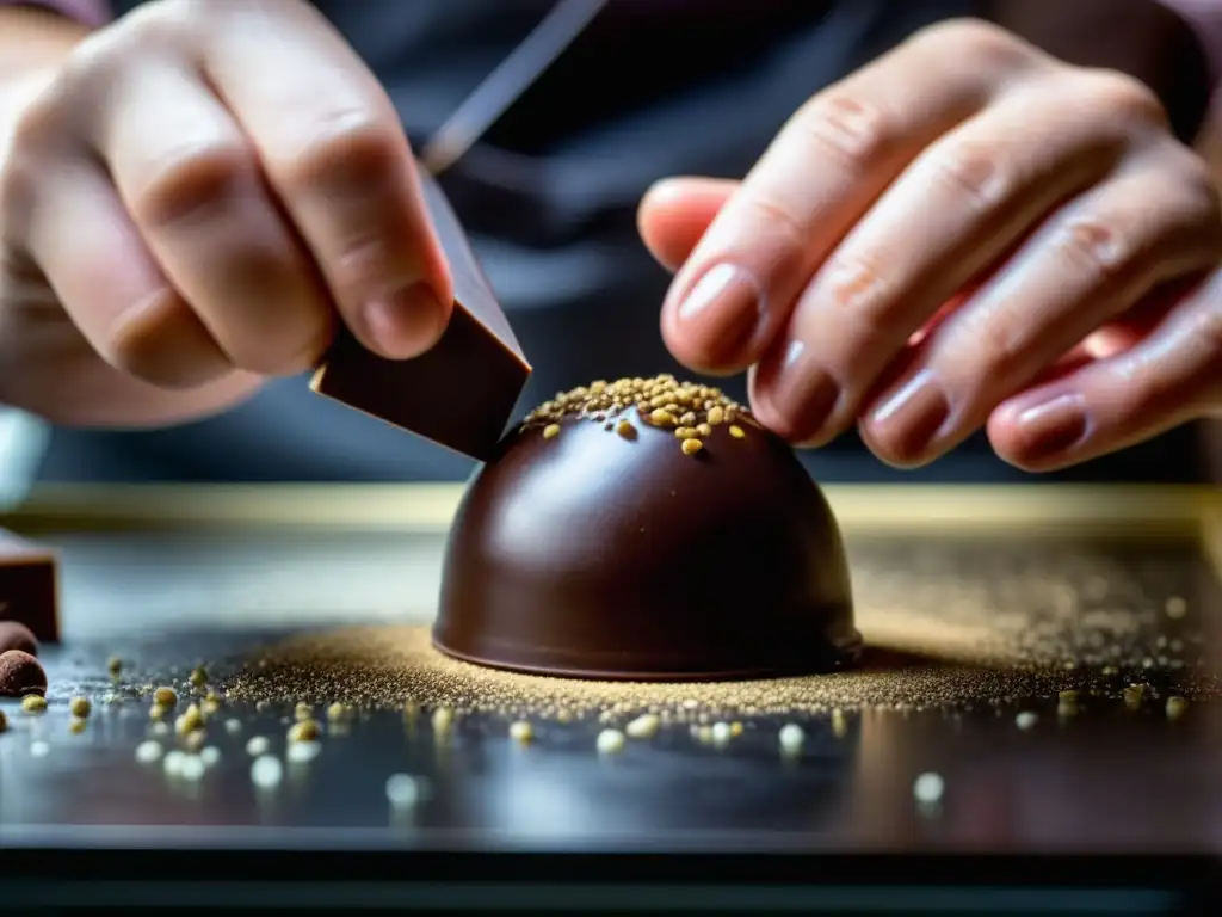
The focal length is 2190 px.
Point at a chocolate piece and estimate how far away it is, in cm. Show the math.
Position in the image: (646, 546)
Edges: (451, 535), (844, 557)
Size in pixels = √((844 − 451)² + (557 − 535)²) = 394 px
Real size ≈ 5.9 cm
Depth = focal length × real size ÷ size in pixels = 2190 × 5.9 ÷ 394 = 32.8 cm
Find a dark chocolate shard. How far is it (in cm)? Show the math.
Position in the image: (450, 369)
Edges: (415, 434), (457, 217)
Size in pixels = √((457 − 415)² + (434 − 217)²) = 221 px
Real size ≈ 3.4 cm
Depth = focal length × real size ÷ size in pixels = 2190 × 3.4 ÷ 221 = 33.7 cm
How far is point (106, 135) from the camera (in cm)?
32.3
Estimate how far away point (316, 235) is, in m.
0.308
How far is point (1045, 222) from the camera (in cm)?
34.5
